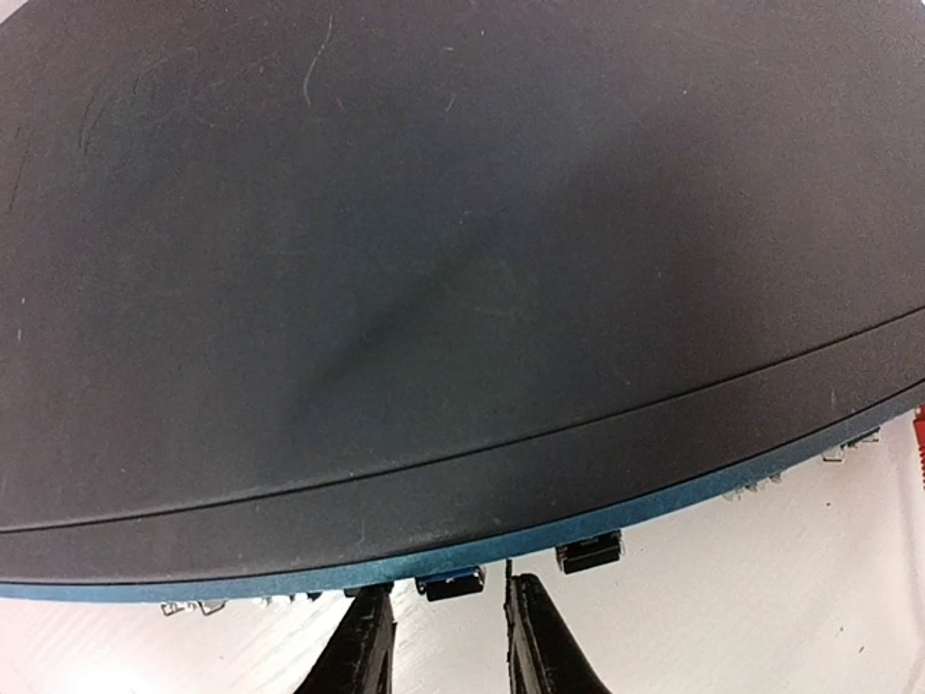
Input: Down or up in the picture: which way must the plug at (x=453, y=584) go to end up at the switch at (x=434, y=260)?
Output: Up.
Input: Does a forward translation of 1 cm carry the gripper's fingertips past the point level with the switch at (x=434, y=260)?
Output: No.
